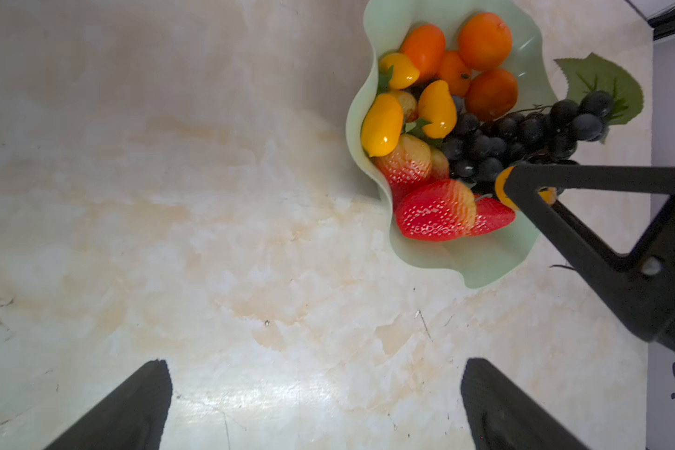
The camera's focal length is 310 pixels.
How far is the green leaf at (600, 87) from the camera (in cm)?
23.9
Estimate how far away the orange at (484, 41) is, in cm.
24.0
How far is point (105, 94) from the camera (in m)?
0.179
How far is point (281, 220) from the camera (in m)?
0.227
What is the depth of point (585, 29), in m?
0.447
